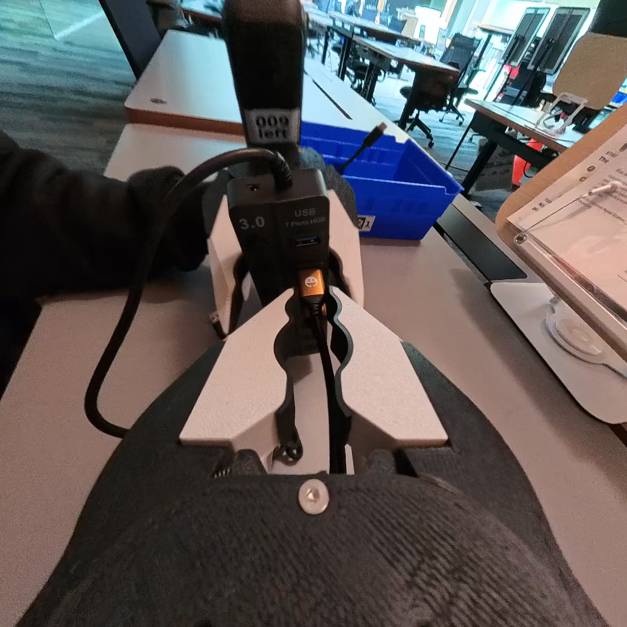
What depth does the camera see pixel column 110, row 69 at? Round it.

306 cm

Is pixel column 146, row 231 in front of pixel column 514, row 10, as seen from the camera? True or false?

True

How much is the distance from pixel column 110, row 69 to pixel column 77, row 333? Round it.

454 cm

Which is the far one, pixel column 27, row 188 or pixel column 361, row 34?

Pixel column 361, row 34

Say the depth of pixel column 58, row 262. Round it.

26 cm

